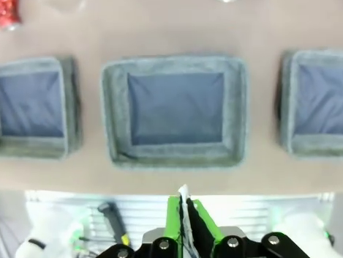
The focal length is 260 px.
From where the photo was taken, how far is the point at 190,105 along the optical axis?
0.580m

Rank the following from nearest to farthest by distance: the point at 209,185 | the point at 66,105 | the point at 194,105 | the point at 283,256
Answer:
the point at 283,256
the point at 66,105
the point at 194,105
the point at 209,185

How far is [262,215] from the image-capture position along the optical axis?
80.3 centimetres

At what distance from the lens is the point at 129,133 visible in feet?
1.976

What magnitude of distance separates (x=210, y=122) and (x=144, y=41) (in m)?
0.227

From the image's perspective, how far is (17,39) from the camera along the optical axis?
0.567 m

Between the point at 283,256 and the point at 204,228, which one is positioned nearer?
the point at 283,256

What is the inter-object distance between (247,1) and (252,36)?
77mm

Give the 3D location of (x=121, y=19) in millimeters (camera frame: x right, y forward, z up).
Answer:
(-108, 546, 239)

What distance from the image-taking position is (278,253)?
0.313ft

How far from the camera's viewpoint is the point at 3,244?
184.4 cm

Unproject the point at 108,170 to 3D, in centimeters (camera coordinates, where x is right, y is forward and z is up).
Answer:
(-15.3, 63.7, -10.0)

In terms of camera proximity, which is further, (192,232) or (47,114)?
(47,114)

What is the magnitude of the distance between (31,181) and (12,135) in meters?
0.138

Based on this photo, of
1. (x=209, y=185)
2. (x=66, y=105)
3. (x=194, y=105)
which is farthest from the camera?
(x=209, y=185)

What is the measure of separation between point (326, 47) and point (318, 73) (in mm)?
66

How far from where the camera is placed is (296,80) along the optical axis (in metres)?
0.546

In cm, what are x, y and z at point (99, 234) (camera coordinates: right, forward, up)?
(-24.5, 83.9, -35.5)

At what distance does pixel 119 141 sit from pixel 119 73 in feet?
0.495

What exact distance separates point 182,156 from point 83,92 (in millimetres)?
271

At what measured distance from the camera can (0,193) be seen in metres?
1.710

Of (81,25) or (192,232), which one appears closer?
(192,232)

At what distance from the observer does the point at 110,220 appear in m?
0.796
